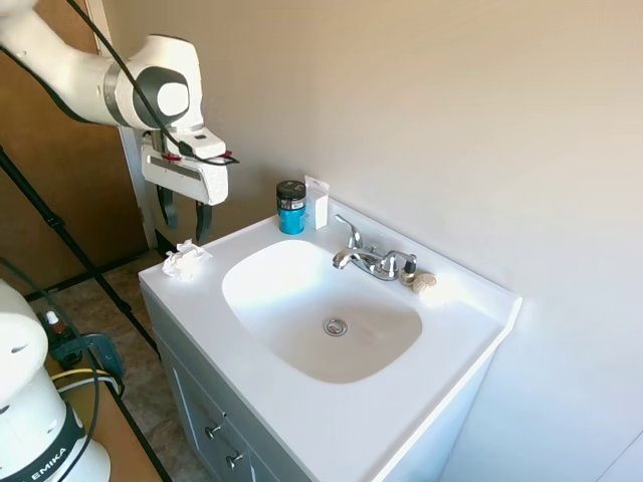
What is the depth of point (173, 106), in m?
0.57
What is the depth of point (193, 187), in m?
0.68
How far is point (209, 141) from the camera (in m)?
0.65
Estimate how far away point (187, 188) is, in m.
0.69
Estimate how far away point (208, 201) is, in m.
0.67
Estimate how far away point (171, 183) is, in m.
0.71
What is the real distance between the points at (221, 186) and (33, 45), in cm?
29.9
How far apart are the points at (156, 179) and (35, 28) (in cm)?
29.6
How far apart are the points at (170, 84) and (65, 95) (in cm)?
14.4
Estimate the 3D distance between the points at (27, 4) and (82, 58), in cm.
18.9
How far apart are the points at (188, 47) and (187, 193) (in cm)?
23.4
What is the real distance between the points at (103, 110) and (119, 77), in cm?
5.5
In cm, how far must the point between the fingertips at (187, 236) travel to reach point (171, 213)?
5.5
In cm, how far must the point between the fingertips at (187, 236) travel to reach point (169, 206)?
6.7
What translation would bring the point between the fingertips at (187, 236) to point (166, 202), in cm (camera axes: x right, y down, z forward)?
-3.5, -6.5, -1.7
